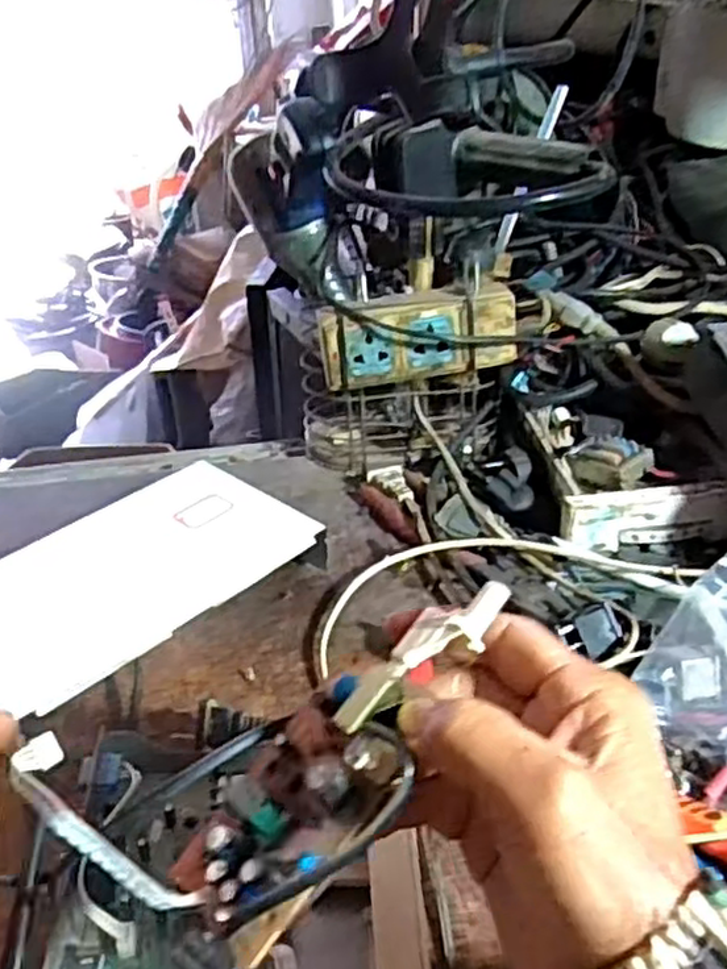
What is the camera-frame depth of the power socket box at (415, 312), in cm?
60.9
